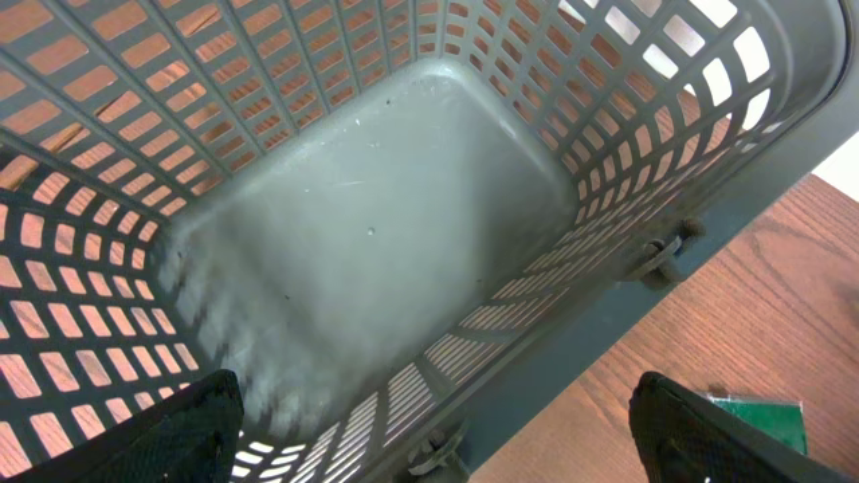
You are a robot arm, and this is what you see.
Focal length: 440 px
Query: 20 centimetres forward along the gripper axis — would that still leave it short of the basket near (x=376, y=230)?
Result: yes
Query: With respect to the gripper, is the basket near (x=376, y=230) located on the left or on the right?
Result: left
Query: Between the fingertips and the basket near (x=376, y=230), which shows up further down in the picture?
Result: the fingertips
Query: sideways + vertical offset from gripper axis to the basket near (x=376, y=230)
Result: left 5.3 centimetres and down 9.5 centimetres
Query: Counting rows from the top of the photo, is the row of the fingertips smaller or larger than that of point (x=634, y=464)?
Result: smaller
